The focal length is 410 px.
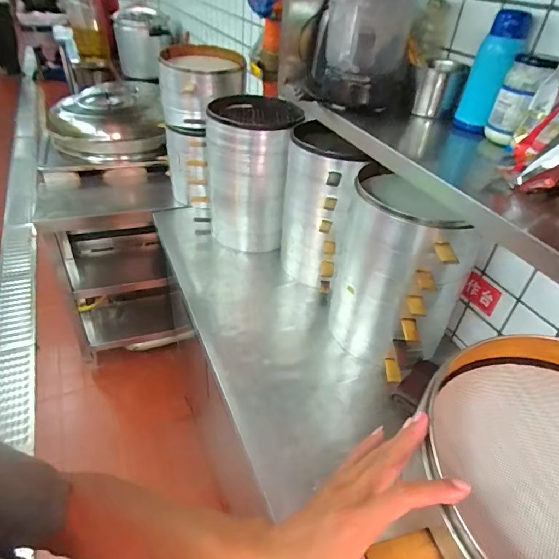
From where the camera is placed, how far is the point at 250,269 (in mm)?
1241

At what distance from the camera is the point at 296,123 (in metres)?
1.125

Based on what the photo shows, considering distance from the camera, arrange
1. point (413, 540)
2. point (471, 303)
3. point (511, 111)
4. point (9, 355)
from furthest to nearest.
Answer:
point (9, 355)
point (471, 303)
point (511, 111)
point (413, 540)

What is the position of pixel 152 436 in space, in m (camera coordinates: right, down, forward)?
(-0.546, 0.677, 1.763)

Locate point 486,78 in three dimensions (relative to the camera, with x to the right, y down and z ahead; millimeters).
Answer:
(392, -380, 763)

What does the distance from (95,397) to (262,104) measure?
1429mm

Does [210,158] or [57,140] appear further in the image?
[57,140]

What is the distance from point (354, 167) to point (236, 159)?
0.368 metres

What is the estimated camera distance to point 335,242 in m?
1.073

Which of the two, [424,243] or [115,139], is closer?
[424,243]

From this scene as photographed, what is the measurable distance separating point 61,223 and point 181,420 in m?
0.963

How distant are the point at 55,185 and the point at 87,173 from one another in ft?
0.406

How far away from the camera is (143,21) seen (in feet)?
7.580

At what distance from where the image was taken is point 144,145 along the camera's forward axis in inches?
63.51

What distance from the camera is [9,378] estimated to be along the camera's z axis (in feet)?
5.970

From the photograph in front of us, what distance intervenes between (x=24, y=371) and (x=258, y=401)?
146.1cm

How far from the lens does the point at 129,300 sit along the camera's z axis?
193.7cm

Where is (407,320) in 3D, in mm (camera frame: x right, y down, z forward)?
(273, 88, 860)

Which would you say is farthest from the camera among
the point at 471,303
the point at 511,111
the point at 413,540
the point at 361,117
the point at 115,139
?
the point at 115,139

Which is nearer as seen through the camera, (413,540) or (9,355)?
(413,540)

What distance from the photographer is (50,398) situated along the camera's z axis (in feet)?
5.879

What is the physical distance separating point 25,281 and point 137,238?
87.3cm

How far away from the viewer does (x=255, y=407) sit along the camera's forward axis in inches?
35.46
